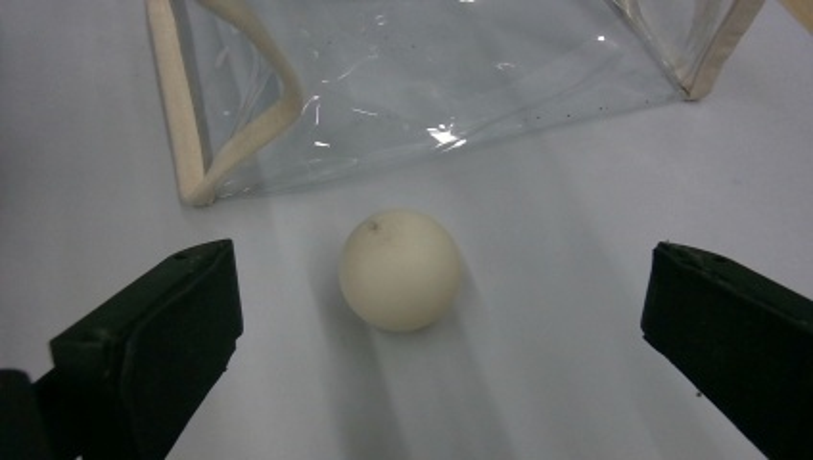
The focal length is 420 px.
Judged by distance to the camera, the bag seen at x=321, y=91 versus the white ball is farther.
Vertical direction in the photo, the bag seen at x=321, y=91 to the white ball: down.
